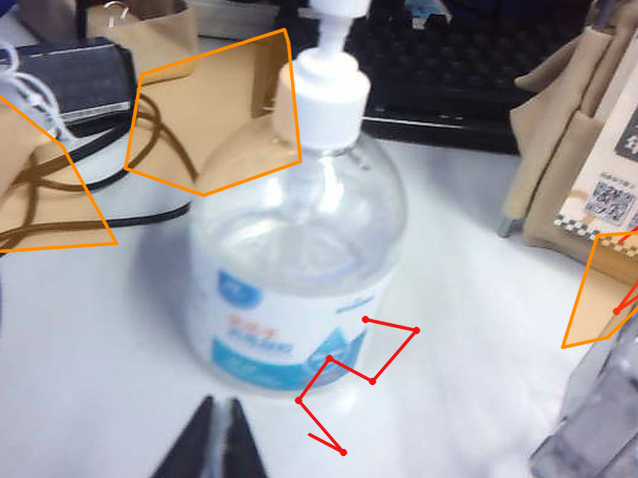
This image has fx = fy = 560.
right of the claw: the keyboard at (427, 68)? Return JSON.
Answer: {"answer": true}
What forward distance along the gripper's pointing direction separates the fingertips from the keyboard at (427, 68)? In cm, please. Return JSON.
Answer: {"answer_cm": 34.9}
